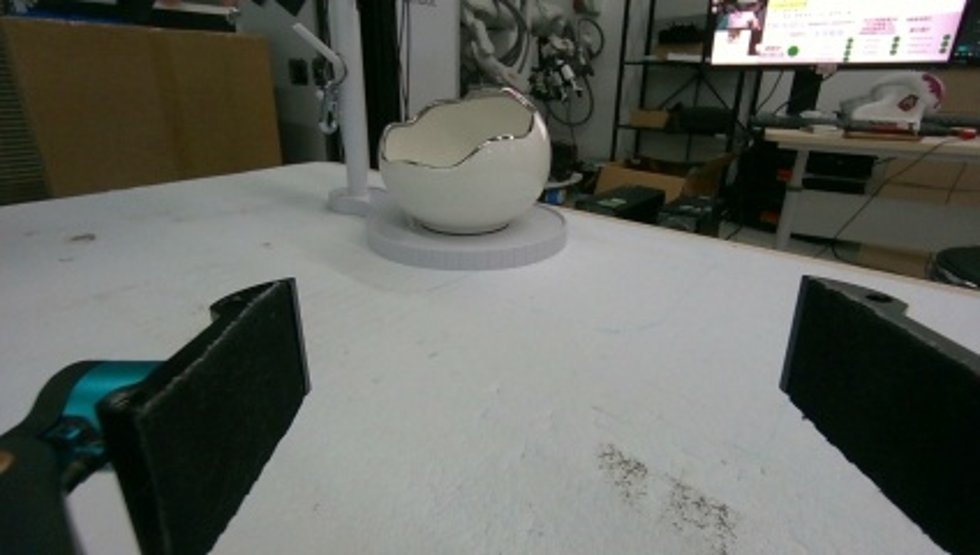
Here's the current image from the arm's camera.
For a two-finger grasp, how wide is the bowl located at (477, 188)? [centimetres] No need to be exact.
roughly 12 centimetres
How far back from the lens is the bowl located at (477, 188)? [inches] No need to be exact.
14 inches or so.
